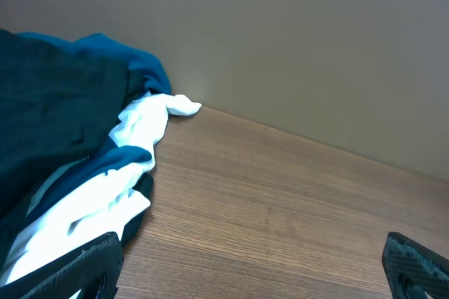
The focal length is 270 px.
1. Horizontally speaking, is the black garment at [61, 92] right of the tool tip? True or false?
False
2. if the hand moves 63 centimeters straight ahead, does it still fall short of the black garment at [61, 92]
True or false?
False
